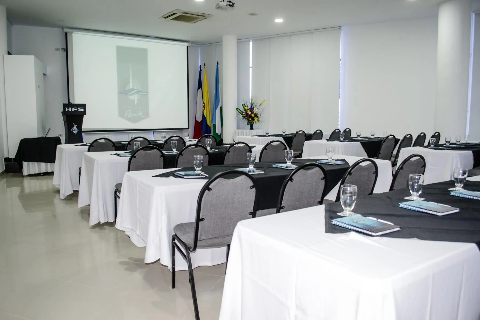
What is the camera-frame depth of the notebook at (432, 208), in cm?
191.5
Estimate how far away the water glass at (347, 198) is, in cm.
170.2
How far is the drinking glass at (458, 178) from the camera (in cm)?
227.0
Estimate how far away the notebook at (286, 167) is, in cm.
337.1
